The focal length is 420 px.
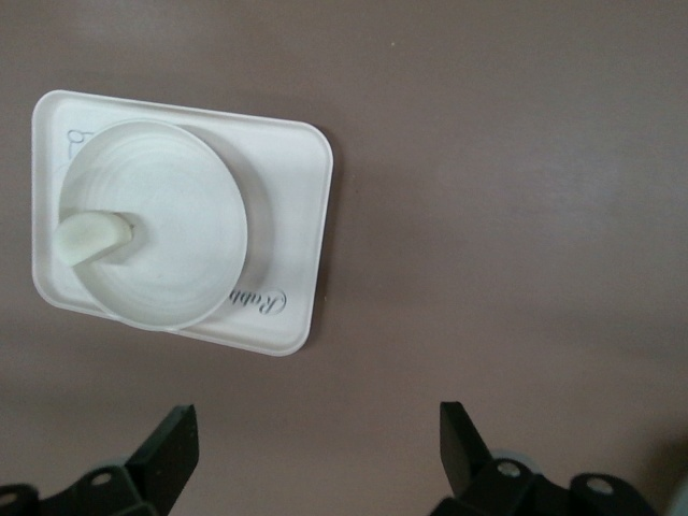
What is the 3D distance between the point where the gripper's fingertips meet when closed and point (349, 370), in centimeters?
25.4

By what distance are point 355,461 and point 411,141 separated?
323 millimetres

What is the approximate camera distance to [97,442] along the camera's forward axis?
0.484 meters

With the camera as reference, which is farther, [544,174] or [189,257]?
[189,257]

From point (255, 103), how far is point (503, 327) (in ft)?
1.005

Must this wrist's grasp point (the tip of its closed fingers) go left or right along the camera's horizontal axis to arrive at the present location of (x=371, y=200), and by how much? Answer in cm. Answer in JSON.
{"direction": "right", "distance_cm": 3.3}

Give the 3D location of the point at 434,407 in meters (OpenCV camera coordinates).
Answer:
(0.086, 0.144, 0.403)

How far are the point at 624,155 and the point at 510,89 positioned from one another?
10.7 centimetres

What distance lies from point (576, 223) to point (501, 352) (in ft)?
0.431

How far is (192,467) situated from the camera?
145 millimetres

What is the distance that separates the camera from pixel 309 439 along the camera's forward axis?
434mm

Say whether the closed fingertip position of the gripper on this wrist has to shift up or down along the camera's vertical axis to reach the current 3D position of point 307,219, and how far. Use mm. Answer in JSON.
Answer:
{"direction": "up", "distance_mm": 97}

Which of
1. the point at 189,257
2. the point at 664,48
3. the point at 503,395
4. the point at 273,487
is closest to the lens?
the point at 664,48

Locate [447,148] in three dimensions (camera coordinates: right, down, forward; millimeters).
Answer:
(87, -96, 360)

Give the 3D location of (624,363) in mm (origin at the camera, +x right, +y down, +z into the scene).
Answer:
(245, 92, 364)

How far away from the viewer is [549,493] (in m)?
0.101

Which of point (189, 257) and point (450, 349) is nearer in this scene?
point (450, 349)

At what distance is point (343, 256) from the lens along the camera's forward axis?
0.393m

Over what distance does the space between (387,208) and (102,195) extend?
283 mm

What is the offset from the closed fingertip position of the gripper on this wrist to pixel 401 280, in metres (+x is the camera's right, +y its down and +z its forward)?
(0.062, -0.041, 0.223)

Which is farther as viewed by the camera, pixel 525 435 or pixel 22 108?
pixel 22 108

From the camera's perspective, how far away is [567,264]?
1.176 feet

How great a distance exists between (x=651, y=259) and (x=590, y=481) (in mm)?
322

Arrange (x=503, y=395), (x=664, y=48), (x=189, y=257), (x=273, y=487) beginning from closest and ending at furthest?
(x=664, y=48)
(x=503, y=395)
(x=189, y=257)
(x=273, y=487)

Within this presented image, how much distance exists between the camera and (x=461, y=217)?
1.206 ft

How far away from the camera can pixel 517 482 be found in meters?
0.099

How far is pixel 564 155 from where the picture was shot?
1.128ft
